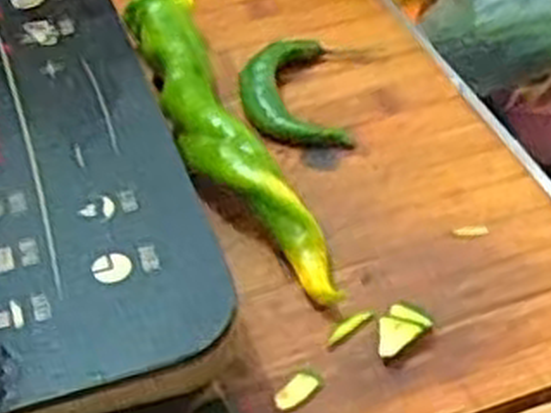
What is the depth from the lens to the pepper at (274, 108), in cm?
53.7
